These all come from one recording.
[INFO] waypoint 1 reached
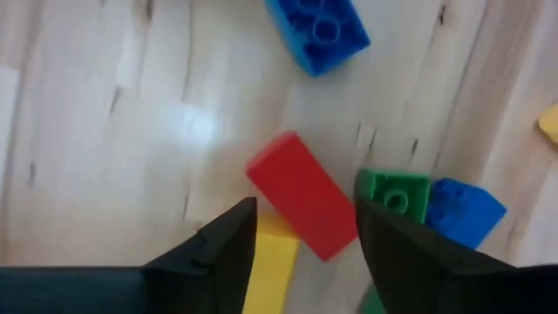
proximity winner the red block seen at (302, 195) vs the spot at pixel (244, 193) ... the red block seen at (302, 195)
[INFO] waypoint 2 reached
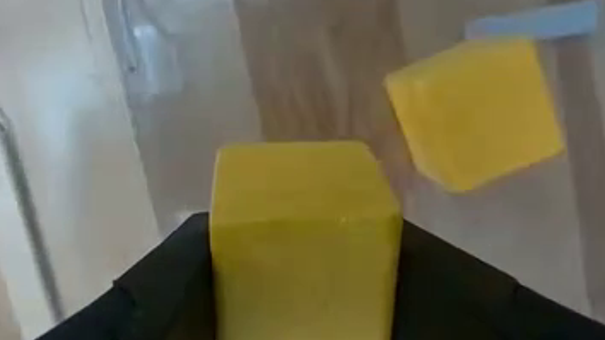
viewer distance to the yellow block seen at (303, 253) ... 90 mm
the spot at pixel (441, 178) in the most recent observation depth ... 143 mm
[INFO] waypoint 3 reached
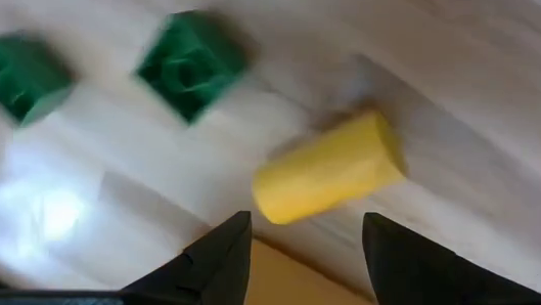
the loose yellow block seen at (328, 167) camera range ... 129 mm
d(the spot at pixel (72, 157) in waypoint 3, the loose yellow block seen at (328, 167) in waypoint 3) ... 163 mm
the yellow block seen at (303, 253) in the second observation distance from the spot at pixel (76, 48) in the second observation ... 102 mm
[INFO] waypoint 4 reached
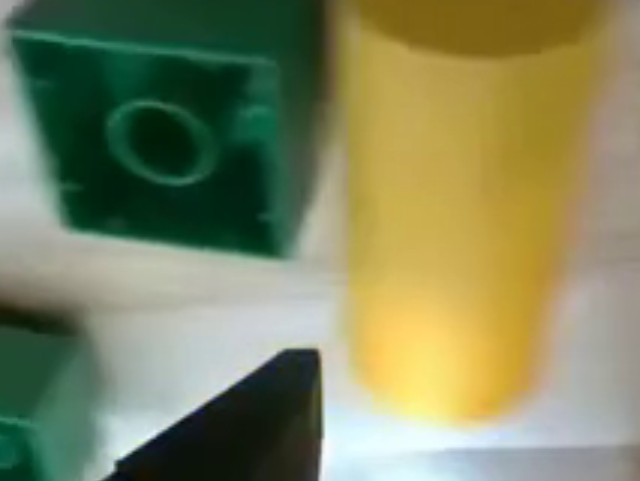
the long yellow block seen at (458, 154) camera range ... 106 mm
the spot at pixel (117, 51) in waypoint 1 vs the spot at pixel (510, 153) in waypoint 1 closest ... the spot at pixel (117, 51) in waypoint 1
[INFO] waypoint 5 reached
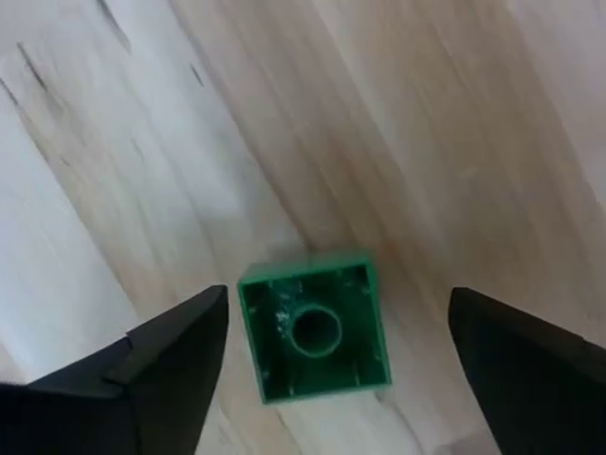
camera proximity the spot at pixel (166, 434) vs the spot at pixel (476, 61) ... the spot at pixel (166, 434)
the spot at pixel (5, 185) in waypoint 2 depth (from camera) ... 156 mm
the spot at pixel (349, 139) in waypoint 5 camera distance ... 112 mm
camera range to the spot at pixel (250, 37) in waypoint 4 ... 115 mm
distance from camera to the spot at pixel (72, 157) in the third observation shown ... 205 mm
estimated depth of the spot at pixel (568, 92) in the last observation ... 109 mm
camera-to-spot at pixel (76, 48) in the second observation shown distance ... 152 mm
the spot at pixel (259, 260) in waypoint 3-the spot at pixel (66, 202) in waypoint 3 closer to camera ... the spot at pixel (259, 260) in waypoint 3
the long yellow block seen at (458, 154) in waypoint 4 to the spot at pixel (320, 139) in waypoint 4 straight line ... 33 mm
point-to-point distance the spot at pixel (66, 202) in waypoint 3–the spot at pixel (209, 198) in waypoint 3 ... 112 mm
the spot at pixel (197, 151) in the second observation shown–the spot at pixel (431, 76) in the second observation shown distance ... 70 mm
